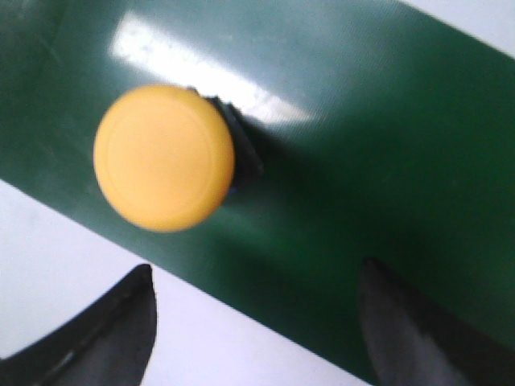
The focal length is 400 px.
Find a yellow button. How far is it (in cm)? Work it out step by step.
Location: (163, 152)
Opposite edges: (163, 85), (163, 231)
Size in pixels = 231 - 85 = 146 px
Real size ≈ 3.7 cm
Distance from the camera = focal length * real size / size in pixels = 400 * 3.7 / 146 = 10.1 cm
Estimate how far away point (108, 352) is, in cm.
8.1
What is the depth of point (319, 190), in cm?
17.6
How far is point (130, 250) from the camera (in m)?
0.188
